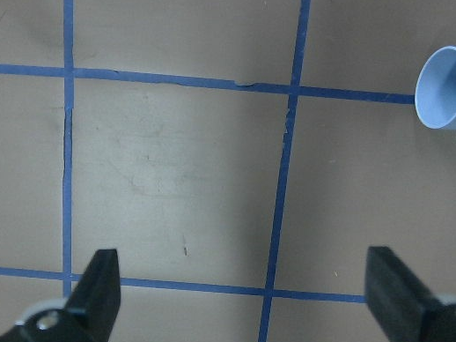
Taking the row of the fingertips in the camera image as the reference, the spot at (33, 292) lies below it.
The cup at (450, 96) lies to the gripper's right.
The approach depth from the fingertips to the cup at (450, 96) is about 28.3 cm.
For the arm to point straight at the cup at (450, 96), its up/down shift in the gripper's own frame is 4.4 cm up.
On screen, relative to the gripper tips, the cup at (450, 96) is higher.
